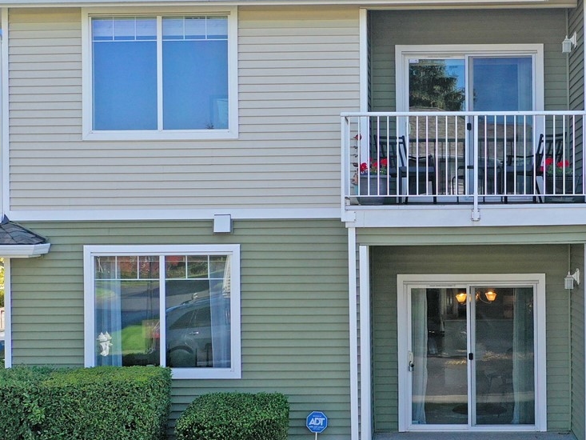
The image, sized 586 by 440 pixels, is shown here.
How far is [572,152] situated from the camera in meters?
8.71

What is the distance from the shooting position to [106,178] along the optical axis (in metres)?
9.72

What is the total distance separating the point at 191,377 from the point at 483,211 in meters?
4.11

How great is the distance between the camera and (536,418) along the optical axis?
9.68 metres

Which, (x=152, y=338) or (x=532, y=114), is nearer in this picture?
(x=532, y=114)

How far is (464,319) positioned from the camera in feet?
32.4

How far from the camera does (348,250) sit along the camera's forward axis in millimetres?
8953

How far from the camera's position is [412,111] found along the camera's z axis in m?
9.22

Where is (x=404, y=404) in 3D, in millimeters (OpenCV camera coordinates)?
(1510, 2492, 10008)

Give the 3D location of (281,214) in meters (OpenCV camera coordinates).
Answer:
(-0.11, -0.07, 9.34)

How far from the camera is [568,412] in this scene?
31.4 feet

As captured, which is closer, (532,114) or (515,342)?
(532,114)

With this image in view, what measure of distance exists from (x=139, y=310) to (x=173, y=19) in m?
3.61

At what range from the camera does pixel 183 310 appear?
31.6 ft

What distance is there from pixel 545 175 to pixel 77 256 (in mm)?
5822

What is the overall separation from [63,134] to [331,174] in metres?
3.34

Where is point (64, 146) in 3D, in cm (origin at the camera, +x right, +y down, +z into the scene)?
(-276, -90, 983)

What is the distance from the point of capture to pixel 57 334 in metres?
9.81

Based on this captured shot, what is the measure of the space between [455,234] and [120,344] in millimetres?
4369

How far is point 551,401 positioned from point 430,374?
65.4 inches
